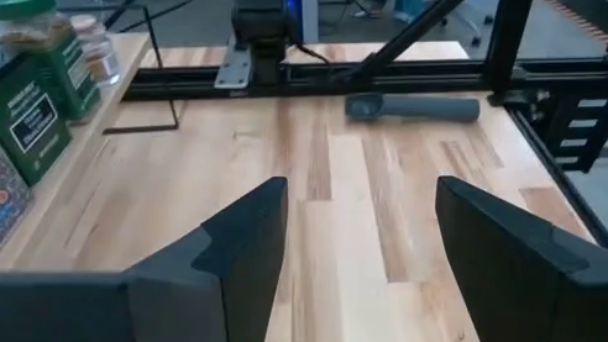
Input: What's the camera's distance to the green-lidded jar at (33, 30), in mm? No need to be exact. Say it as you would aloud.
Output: two hundred eighty-five millimetres
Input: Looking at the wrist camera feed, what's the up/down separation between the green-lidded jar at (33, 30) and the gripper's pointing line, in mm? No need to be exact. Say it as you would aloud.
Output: up: twenty-four millimetres
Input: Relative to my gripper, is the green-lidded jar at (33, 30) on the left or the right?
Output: left
